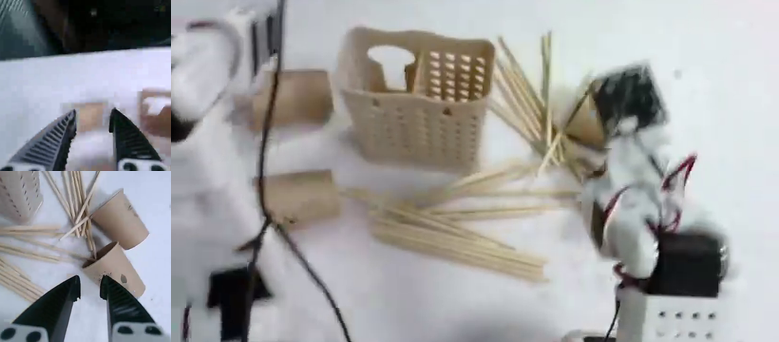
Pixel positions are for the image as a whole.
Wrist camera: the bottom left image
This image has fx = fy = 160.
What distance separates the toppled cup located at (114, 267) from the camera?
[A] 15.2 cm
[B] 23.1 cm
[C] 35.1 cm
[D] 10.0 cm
B
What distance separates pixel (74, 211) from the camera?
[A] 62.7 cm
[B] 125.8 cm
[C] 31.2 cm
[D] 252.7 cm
C
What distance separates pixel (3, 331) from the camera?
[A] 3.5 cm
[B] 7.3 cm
B
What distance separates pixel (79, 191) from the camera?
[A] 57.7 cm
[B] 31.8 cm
B
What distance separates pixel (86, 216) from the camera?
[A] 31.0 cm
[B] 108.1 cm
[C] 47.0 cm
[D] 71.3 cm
A
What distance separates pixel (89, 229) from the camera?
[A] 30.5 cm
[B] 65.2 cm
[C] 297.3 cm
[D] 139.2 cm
A
